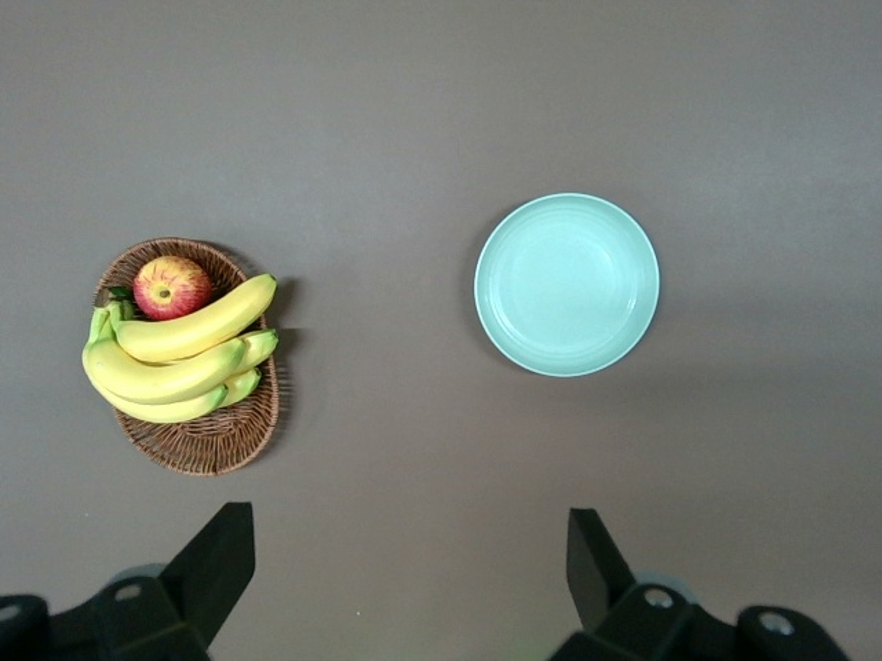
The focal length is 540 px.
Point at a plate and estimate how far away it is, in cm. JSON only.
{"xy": [568, 267], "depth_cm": 59.4}
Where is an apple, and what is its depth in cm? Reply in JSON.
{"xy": [172, 285], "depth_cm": 55.4}
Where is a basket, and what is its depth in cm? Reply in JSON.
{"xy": [215, 444], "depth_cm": 64.5}
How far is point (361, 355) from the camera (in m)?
0.630
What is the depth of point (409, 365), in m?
0.629
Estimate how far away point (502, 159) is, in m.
0.584
